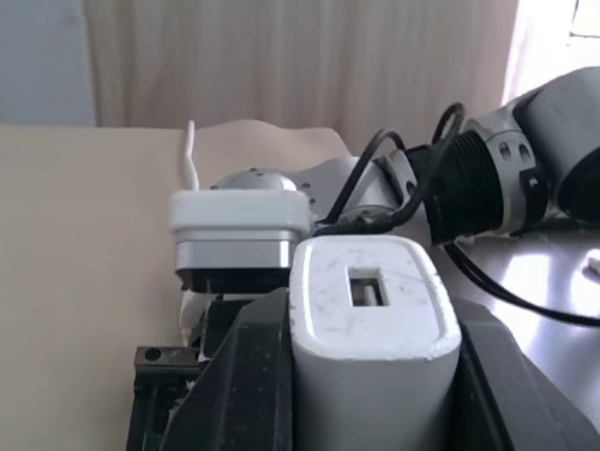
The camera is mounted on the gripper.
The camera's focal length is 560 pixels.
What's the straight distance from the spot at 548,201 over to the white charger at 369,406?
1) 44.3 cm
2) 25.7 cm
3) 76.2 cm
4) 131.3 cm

2) 25.7 cm

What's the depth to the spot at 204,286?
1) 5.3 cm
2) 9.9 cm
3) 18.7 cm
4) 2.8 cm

3) 18.7 cm

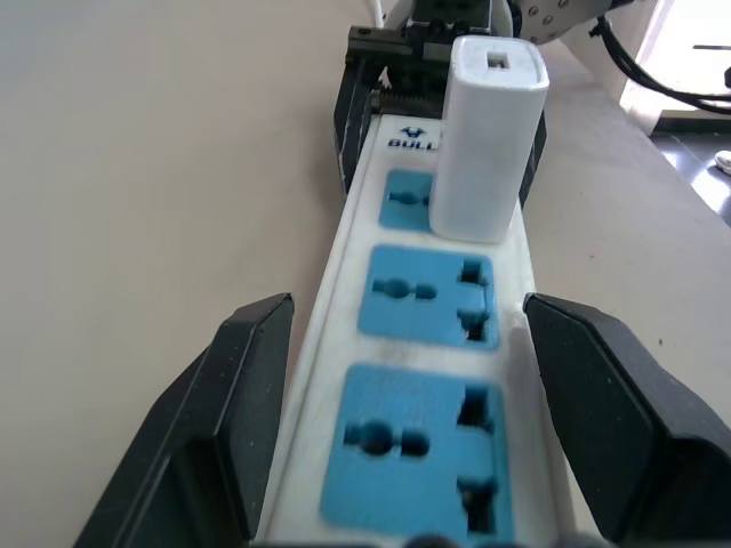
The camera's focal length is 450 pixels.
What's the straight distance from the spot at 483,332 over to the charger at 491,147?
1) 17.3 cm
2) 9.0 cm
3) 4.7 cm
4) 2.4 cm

3) 4.7 cm

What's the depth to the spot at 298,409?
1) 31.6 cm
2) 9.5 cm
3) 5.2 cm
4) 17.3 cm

2) 9.5 cm

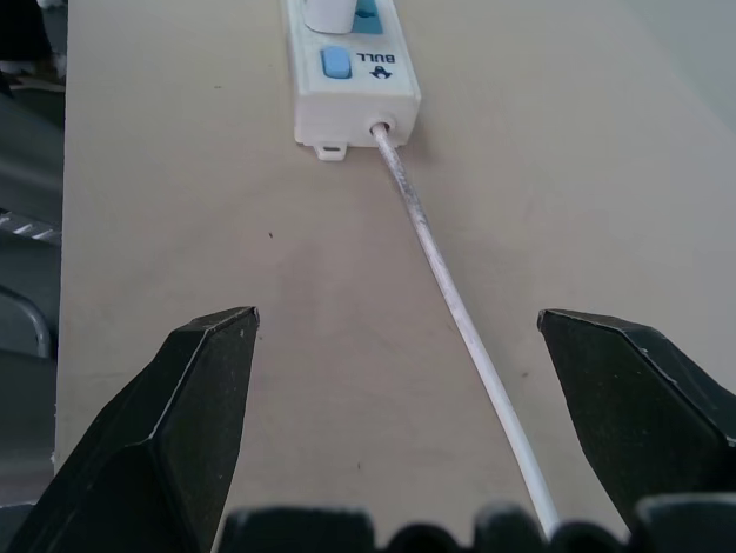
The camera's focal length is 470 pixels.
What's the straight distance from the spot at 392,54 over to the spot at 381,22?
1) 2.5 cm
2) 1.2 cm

1) 2.5 cm

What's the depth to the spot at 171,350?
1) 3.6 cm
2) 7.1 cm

2) 7.1 cm

